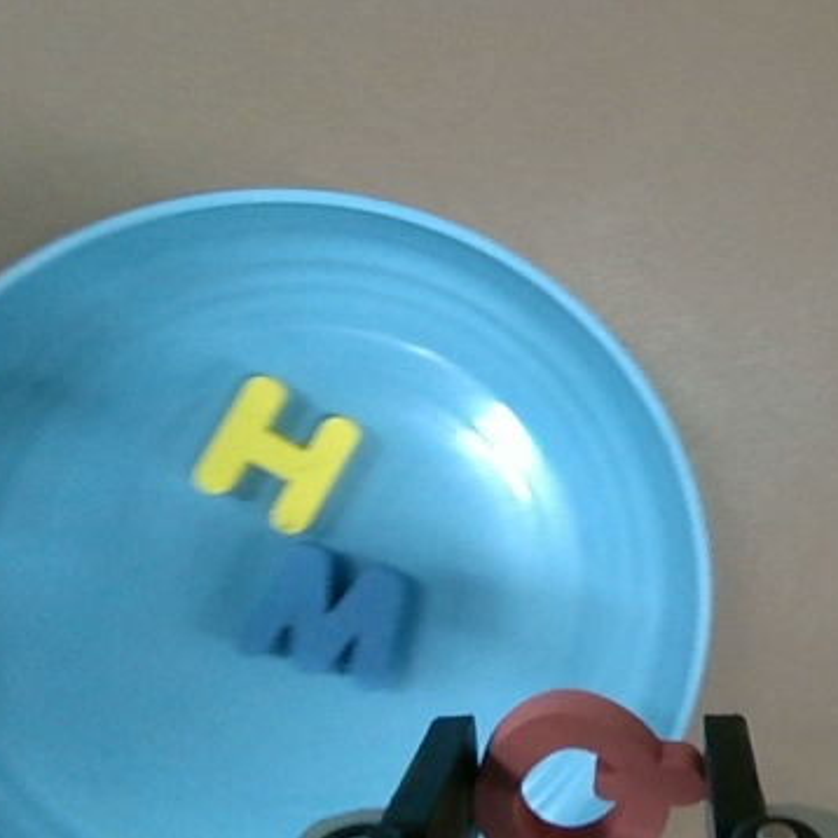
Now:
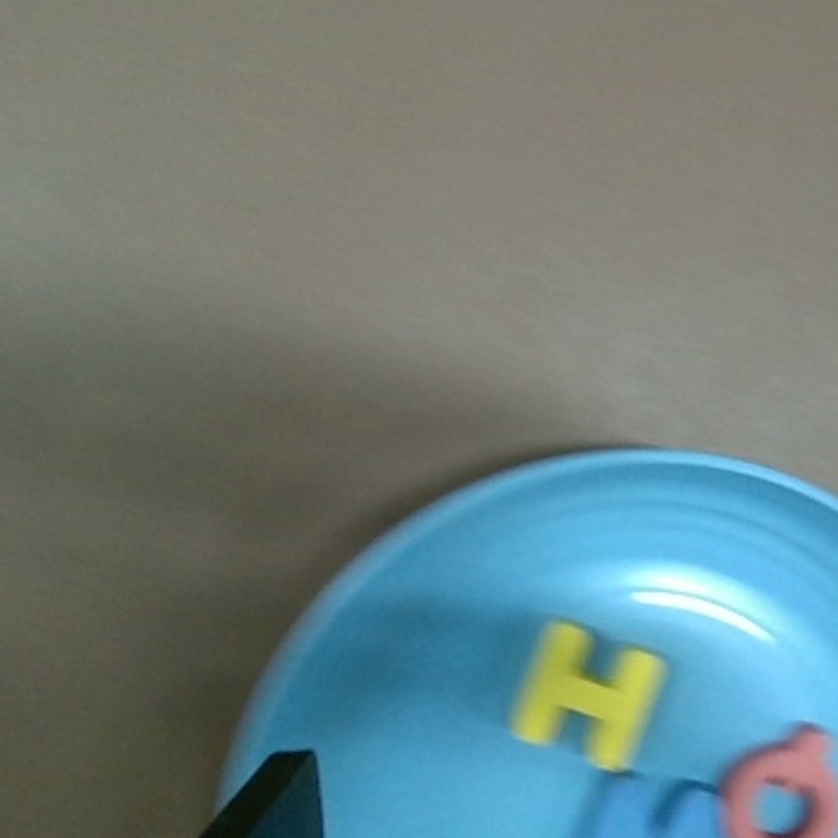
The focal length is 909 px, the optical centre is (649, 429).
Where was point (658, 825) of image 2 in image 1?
[335, 600]
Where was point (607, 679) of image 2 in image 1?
[302, 443]
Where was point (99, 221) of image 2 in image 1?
out of view
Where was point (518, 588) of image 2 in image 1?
[222, 333]
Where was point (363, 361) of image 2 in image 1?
[90, 65]
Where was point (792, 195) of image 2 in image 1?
out of view
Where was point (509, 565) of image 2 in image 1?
[213, 304]
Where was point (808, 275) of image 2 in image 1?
[588, 78]
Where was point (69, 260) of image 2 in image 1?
out of view
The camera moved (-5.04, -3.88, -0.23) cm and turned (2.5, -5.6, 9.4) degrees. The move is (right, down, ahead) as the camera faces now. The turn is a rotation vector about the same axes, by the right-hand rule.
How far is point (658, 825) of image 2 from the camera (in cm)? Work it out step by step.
Same point in image 1: (335, 600)
Lens distortion: small
Corrected for the turn = (335, 600) rotated by (-2.5, 5.6, -9.4) degrees = (463, 677)
Parallax in x = 463 - 658 = -195 px
Pixels from centre = 463 - 649 = -186 px
Depth = (focal length × move right - pixels from centre × move ahead) / parallax = (909 × (-5.04) - (-186) × (-0.23)) / (-195) = (-4581.36 - 42.78) / (-195) = -4624.14 / (-195) = 23.7 cm
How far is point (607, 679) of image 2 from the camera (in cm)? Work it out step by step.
Same point in image 1: (302, 443)
Lens distortion: small
Corrected for the turn = (302, 443) rotated by (-2.5, 5.6, -9.4) degrees = (409, 529)
Parallax in x = 409 - 607 = -198 px
Pixels from centre = 409 - 649 = -240 px
Depth = (focal length × move right - pixels from centre × move ahead) / parallax = (909 × (-5.04) - (-240) × (-0.23)) / (-198) = (-4581.36 - 55.2) / (-198) = -4636.56 / (-198) = 23.4 cm
